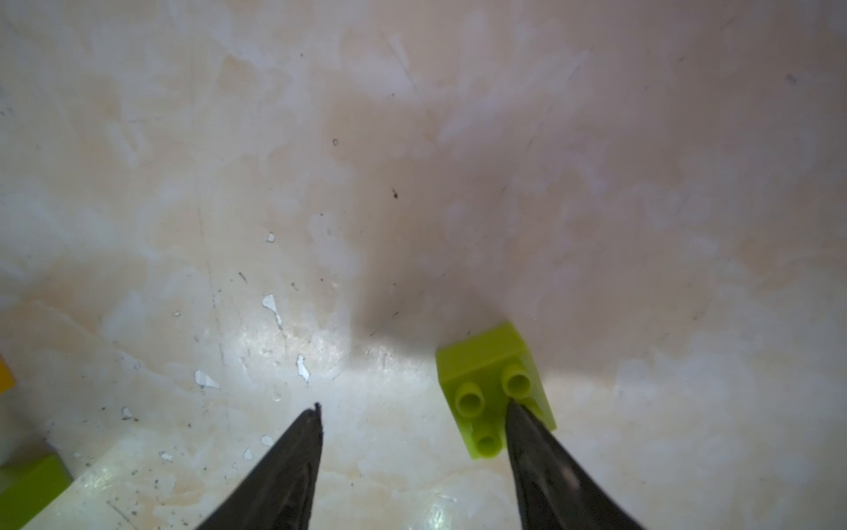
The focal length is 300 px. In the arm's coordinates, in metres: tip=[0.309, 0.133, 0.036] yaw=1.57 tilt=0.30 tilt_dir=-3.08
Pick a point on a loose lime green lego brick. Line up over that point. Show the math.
Loose lime green lego brick: pixel (495, 389)
Spot straight below the gripper: (416, 379)
Gap right in the picture ≈ 0.027 m
Gap up in the picture ≈ 0.008 m (measured in the arm's xy plane; from this camera angle, the point appears below the landing spot)
Picture right, in the arm's axes = (cos(yaw), sin(yaw)) = (cos(1.57), sin(1.57)) = (0.001, 1.000)
Picture up, in the arm's axes = (-sin(yaw), cos(yaw)) = (-1.000, 0.001)
Move = gap right * picture right + gap up * picture up = 0.027 * (0.001, 1.000) + 0.008 * (-1.000, 0.001) = (-0.008, 0.027) m
New position = tip + move = (0.309, 0.133) + (-0.008, 0.027) = (0.301, 0.160) m
Length of the move = sqrt((-0.008)^2 + 0.027^2) = 0.028 m
Lined up to begin with (within 0.02 m)? 0.028 >= 0.02, so no
